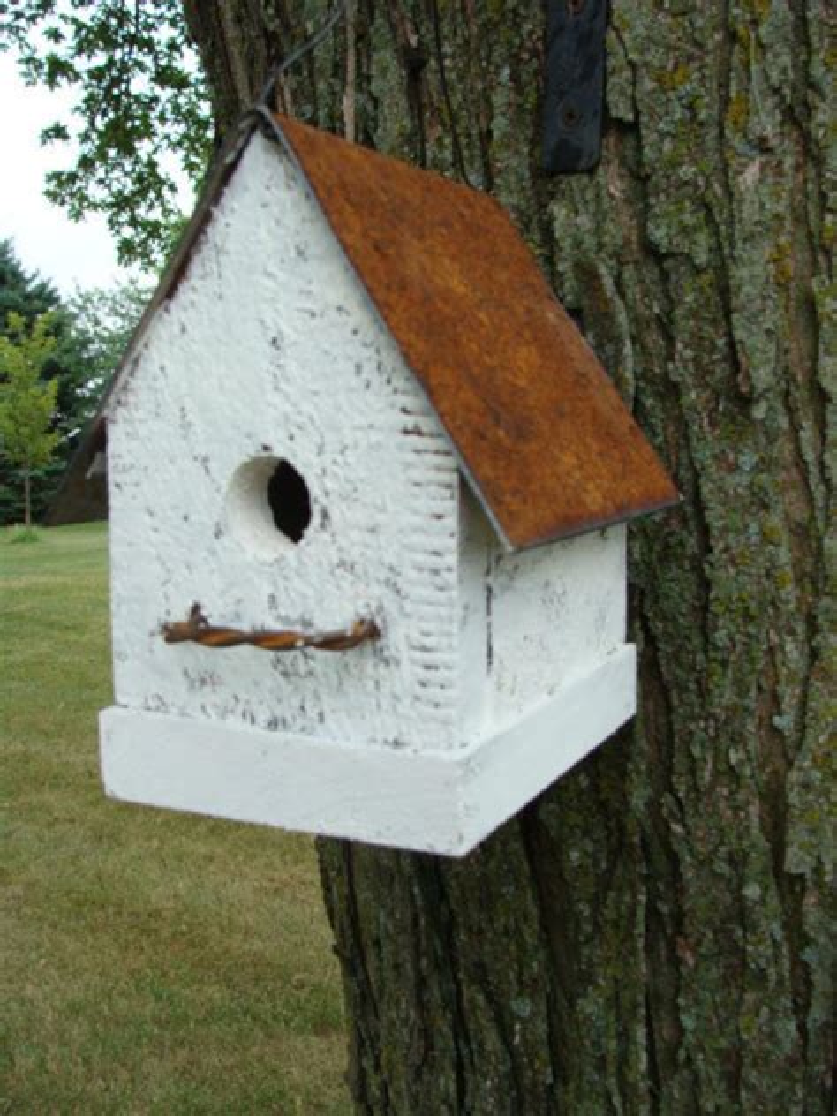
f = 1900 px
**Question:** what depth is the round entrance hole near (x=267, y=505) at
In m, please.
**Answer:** I'd estimate 0.747 meters.

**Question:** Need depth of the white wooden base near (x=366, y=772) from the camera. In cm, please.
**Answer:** It's roughly 69.4 centimeters from the lens.

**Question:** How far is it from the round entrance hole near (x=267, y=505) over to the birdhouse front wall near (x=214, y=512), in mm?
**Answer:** ~28 millimeters

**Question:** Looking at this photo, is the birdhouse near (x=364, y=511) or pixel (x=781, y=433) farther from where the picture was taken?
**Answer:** Pixel (x=781, y=433) is further away.

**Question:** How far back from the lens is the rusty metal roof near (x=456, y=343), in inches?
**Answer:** I'd say 27.4 inches.

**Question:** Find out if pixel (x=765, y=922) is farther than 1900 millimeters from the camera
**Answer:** No

